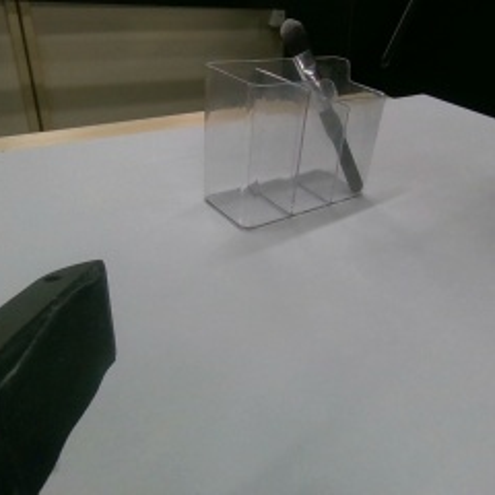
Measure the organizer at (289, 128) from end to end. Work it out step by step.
Actual size ≈ 11.4 cm
Endpoints: (294, 64), (294, 215)
Size in the image = 215 - 64 = 151 px
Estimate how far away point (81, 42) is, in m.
1.36
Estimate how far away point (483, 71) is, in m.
0.99
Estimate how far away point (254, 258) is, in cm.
28.8
